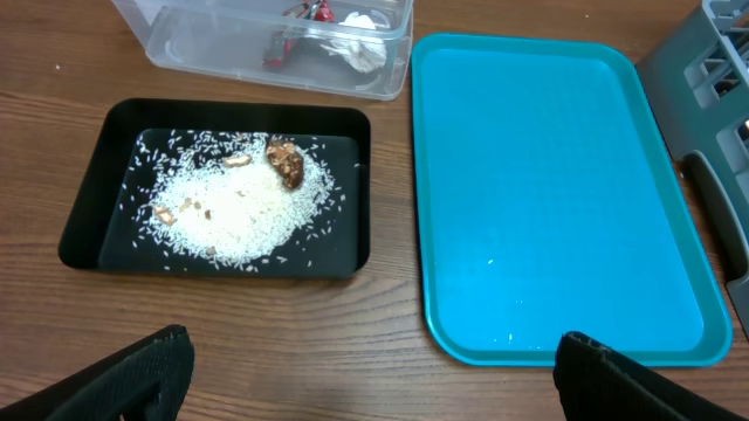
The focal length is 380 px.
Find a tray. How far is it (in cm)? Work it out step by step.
Position in the image: (563, 252)
Opposite edges: (418, 199), (682, 199)
Size in the image = 682 - 418 = 264 px
Actual size ~ 30.2 cm
Depth = focal length * actual size / size in the image = 380 * 30.2 / 264 = 43.5 cm
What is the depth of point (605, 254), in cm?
40.3
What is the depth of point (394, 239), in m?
0.393
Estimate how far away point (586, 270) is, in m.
0.394
